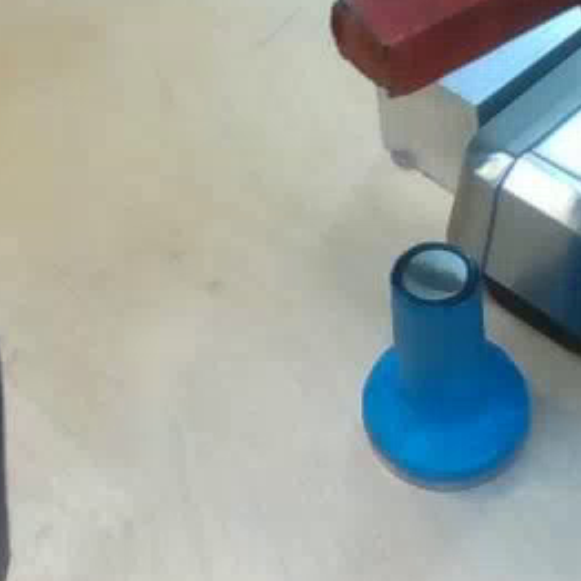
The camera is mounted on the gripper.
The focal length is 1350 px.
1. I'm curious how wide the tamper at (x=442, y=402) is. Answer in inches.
Somewhere near 1.7 in.
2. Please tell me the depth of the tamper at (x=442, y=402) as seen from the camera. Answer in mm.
About 392 mm from the camera.
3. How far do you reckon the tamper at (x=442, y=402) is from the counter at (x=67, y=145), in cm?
Somewhere around 20.7 cm.
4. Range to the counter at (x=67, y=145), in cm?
About 53.5 cm from the camera.
